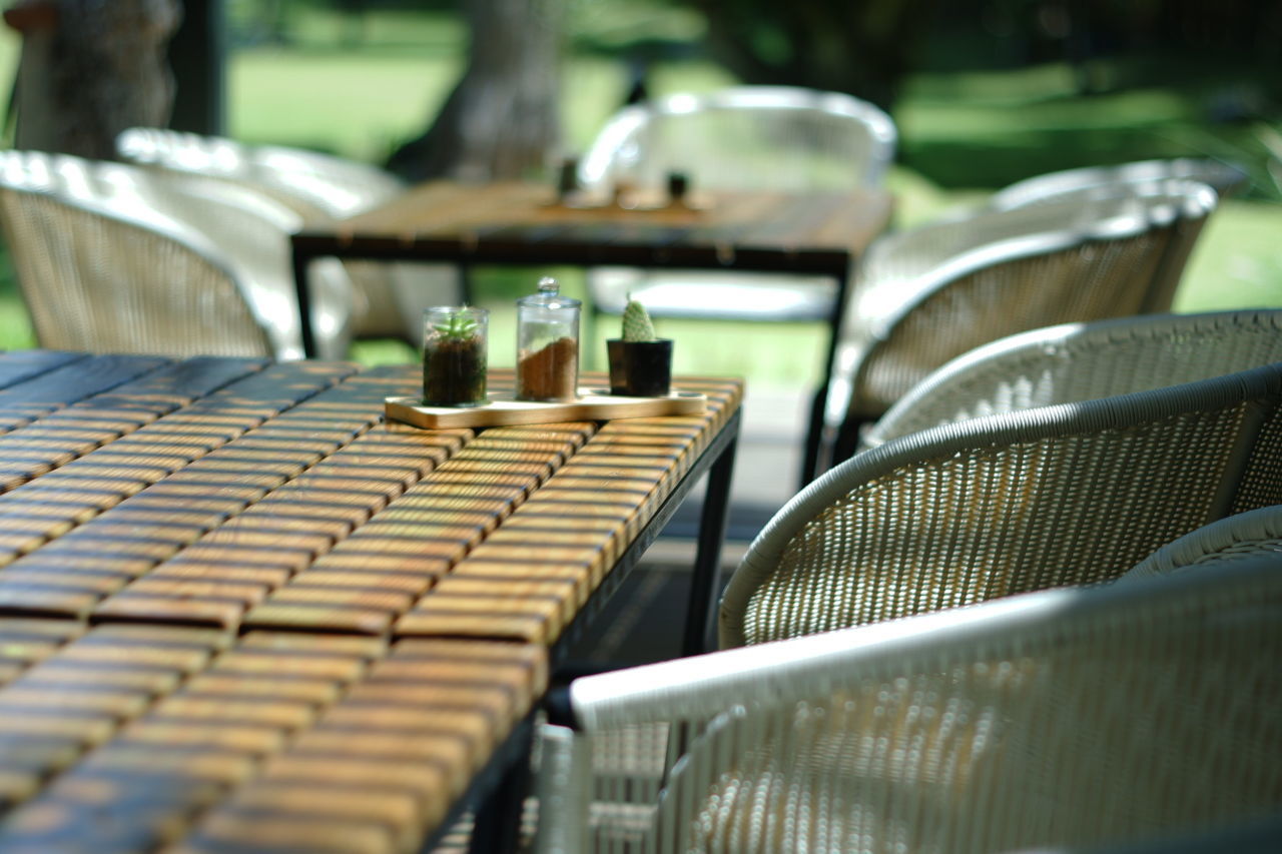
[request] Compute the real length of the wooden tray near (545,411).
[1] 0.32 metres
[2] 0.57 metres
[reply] 1
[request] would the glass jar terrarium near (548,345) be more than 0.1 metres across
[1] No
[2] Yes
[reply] 1
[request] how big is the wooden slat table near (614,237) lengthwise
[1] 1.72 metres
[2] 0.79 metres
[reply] 2
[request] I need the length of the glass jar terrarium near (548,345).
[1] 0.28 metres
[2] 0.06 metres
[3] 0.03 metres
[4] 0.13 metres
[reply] 4
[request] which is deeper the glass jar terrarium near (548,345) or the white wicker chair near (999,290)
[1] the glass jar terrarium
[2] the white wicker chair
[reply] 2
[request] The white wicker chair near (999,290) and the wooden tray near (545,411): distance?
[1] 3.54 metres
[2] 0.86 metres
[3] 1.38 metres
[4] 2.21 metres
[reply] 2
